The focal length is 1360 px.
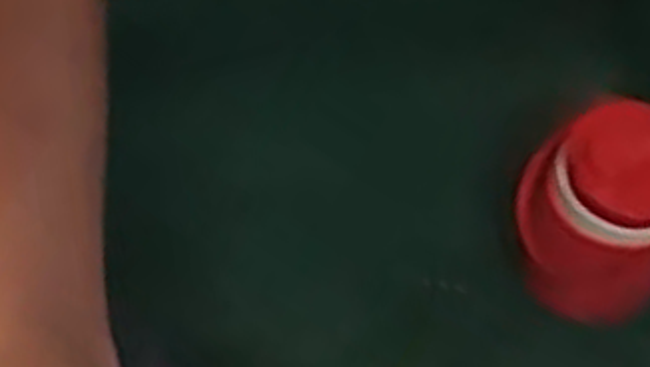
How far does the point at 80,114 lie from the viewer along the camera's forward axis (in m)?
0.304

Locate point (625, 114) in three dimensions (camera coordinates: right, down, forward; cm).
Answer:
(23.8, -5.5, 111.5)

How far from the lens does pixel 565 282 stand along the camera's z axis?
115.6cm

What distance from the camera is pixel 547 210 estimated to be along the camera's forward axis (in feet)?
3.735

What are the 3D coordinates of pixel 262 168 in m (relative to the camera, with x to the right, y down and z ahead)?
(-0.065, -0.016, 1.413)

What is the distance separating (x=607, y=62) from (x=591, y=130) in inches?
9.12

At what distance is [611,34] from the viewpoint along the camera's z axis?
1312 mm

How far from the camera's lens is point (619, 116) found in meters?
1.108

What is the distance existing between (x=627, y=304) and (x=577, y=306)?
4.5 centimetres

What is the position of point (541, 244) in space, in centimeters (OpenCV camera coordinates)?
(17.8, 5.0, 115.1)

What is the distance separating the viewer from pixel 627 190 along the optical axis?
110.3 cm

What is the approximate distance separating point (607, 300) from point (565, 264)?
0.146ft

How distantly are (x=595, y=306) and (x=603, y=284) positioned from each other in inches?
1.08

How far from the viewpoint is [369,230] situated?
1.381 meters

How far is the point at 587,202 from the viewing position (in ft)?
3.672

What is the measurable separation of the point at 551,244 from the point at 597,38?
262 millimetres

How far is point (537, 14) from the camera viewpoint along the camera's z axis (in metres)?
1.334

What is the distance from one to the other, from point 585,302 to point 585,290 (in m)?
0.014
